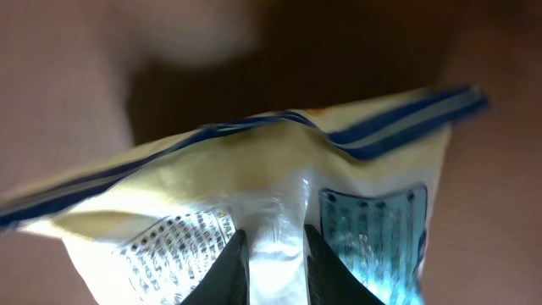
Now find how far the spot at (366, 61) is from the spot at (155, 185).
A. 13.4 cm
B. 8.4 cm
B
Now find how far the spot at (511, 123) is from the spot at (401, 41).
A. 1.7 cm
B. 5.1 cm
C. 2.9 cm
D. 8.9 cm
B
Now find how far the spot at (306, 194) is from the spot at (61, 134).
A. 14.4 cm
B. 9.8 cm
B
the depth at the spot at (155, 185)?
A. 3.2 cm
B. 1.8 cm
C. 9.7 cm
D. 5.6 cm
C
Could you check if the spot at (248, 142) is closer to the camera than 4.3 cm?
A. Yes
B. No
B
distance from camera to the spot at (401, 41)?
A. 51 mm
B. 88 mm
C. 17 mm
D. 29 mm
B
